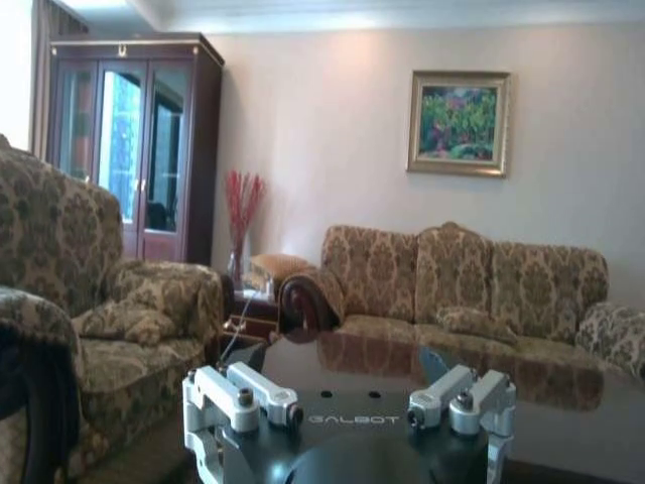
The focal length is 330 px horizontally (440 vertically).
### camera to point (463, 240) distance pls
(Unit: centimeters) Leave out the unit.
249.5

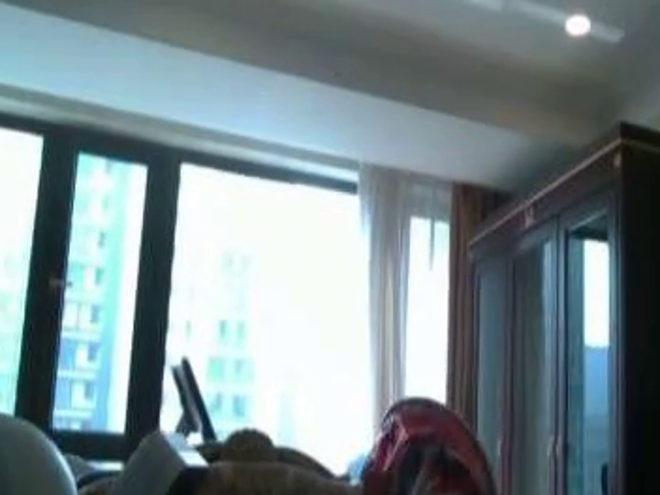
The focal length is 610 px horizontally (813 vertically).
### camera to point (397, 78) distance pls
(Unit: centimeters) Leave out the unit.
305.1

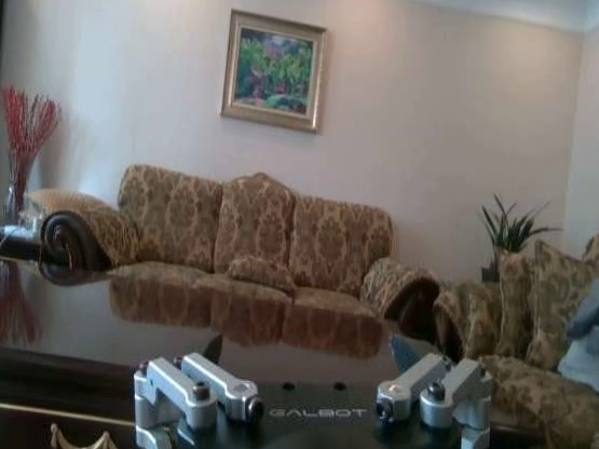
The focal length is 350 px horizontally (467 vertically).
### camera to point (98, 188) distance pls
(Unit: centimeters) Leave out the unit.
278.7

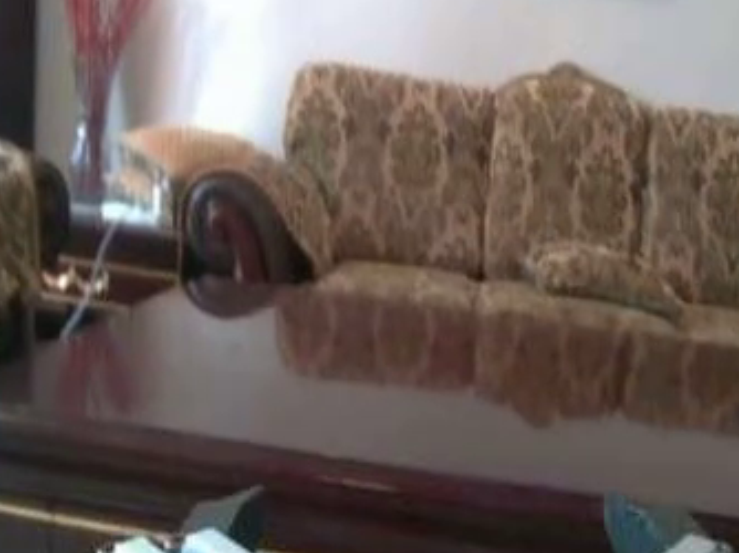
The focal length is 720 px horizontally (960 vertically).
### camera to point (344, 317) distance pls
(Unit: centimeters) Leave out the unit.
141.0

